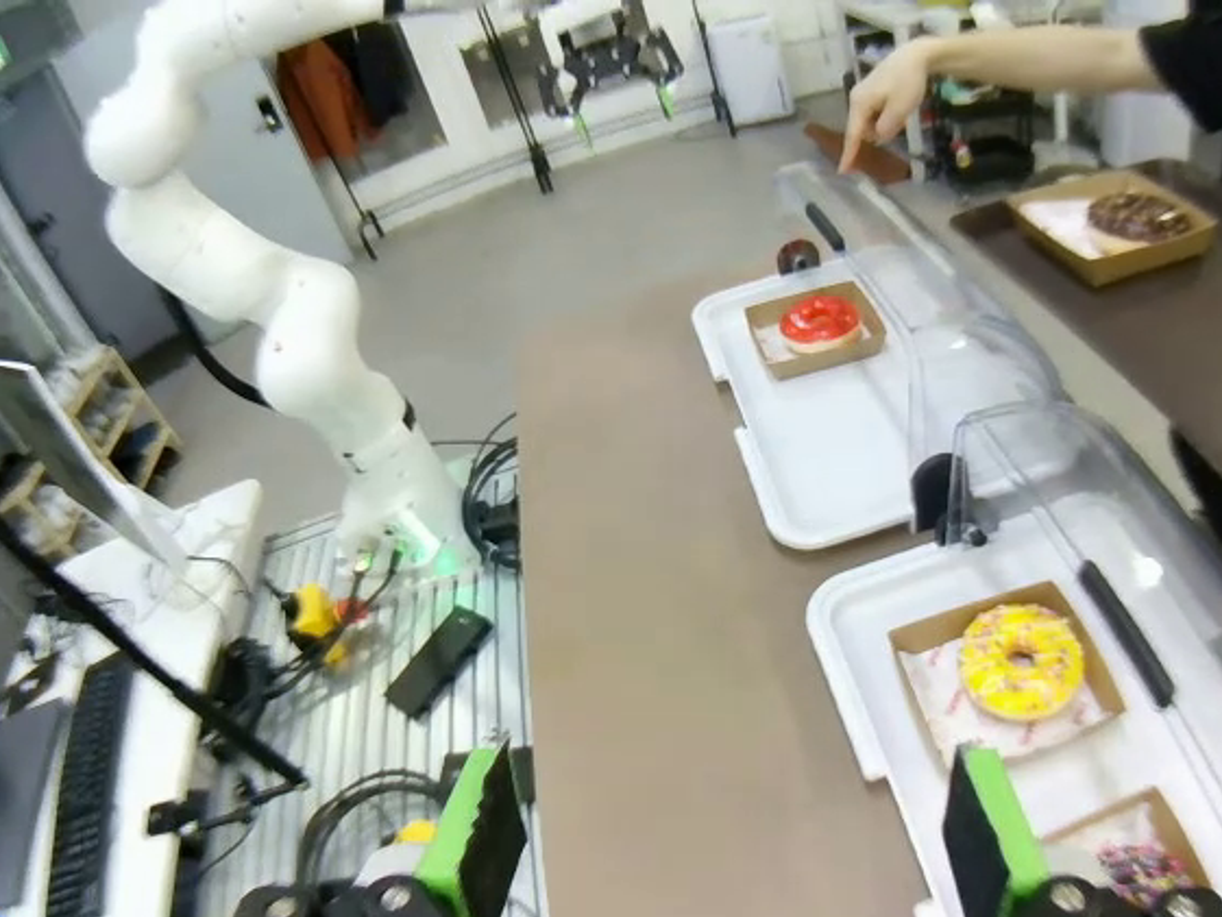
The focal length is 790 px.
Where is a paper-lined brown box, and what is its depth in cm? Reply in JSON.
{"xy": [785, 360], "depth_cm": 84.9}
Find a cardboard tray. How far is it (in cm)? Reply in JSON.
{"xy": [920, 637], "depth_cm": 59.1}
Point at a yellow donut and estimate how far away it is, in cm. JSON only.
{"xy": [1022, 654], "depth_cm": 54.7}
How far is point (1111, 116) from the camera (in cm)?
257.7
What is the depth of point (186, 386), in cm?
338.0
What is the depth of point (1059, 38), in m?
0.61
